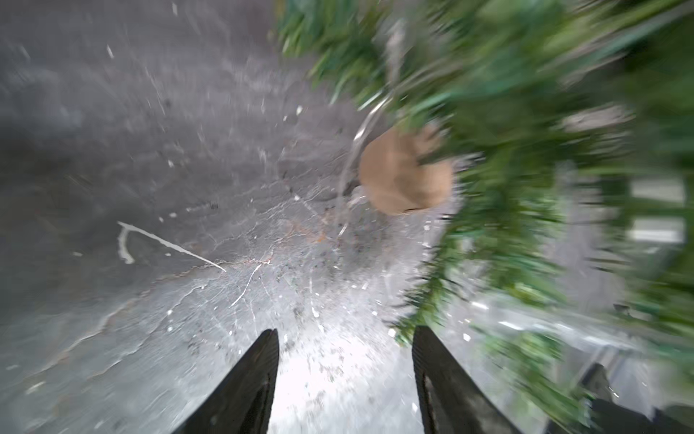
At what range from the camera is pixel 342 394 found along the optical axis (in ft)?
0.678

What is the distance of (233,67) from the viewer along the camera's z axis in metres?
0.206

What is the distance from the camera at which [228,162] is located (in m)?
0.192

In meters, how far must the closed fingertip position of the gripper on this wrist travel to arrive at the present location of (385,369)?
0.168

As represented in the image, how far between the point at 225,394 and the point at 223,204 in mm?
142

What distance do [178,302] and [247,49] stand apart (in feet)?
0.651

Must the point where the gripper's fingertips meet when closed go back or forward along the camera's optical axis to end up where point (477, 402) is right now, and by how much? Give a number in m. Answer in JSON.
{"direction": "back", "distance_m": 0.031}

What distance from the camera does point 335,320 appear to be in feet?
0.702

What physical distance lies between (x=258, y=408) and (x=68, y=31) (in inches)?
9.50

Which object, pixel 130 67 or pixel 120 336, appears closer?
pixel 120 336

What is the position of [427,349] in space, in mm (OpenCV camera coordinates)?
(29, 47, 86)

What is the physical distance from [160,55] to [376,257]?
0.237 m

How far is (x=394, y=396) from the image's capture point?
0.230m

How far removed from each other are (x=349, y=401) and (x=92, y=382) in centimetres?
17.5

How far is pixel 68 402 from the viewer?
13.3 cm

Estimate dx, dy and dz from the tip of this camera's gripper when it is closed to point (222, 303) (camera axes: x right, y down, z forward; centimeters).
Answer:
(-9.0, 1.5, 8.0)

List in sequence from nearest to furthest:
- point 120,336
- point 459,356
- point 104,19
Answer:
1. point 120,336
2. point 104,19
3. point 459,356

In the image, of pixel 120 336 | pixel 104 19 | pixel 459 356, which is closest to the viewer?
pixel 120 336

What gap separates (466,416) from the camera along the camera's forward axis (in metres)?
0.063

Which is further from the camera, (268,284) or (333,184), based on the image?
(333,184)

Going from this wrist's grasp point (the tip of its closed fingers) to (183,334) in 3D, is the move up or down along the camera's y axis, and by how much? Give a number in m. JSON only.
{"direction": "down", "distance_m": 0.029}

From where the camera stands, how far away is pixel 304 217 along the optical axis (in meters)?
0.216

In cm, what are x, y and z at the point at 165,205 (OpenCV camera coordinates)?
(-12.6, -0.1, 16.8)

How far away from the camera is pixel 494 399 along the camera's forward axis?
0.964ft

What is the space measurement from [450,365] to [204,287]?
6.47 inches

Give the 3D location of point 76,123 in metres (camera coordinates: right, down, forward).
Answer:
(-0.171, -0.050, 0.153)
